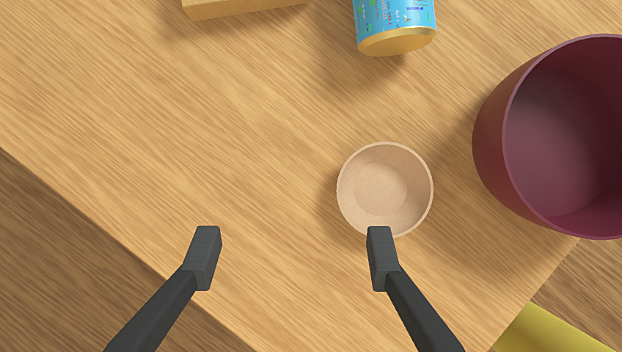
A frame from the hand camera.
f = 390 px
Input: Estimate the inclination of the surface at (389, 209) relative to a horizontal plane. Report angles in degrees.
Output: ~1 degree
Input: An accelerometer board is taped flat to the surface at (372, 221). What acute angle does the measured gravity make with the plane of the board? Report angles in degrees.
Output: ~48 degrees
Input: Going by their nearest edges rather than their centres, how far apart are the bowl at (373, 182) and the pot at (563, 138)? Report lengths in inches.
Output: ~1.8 in
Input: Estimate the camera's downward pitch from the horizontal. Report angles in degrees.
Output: ~88 degrees
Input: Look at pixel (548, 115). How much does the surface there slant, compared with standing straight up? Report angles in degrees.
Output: ~90 degrees
